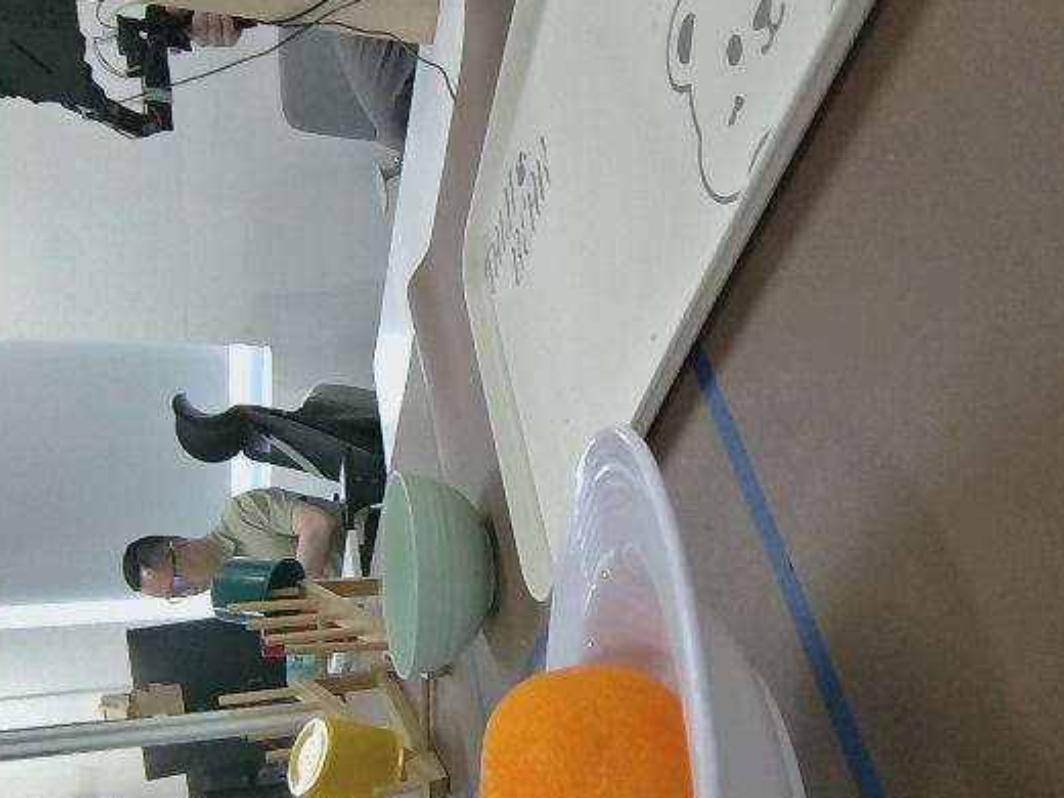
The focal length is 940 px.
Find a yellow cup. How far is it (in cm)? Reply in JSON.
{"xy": [342, 758], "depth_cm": 75.3}
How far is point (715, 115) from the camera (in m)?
0.321
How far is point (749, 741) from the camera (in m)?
0.180
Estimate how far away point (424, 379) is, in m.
0.810
